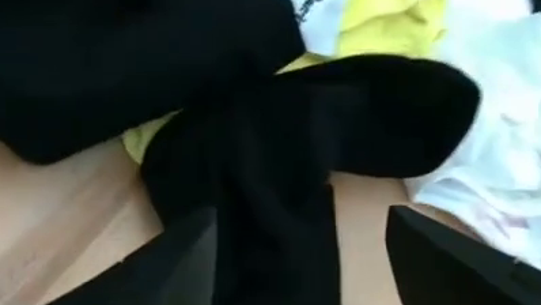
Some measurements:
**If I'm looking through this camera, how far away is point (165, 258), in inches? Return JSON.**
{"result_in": 3.0}

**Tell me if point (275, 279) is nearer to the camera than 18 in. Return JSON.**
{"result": true}

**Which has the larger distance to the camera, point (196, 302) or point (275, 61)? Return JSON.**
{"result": "point (275, 61)"}

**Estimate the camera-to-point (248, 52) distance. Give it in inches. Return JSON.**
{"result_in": 7.6}

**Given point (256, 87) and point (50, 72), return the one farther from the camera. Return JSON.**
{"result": "point (256, 87)"}

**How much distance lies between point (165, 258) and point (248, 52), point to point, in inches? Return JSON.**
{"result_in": 5.2}

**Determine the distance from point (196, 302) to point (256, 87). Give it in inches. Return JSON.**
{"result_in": 5.4}

